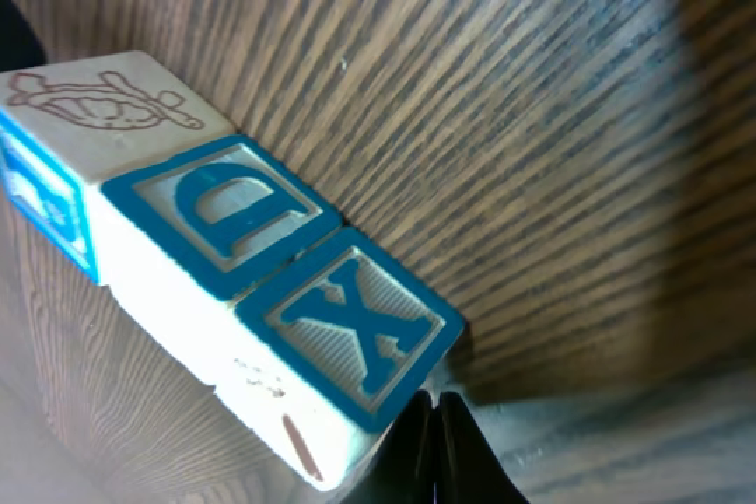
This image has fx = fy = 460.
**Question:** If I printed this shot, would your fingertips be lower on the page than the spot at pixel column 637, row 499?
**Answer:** No

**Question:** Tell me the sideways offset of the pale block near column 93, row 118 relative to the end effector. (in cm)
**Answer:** Left: 6 cm

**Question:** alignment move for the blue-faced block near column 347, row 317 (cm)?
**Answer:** Left: 1 cm; up: 3 cm

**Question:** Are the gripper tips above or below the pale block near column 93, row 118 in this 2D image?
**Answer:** Below

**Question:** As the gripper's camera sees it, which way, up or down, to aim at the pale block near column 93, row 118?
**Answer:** Up

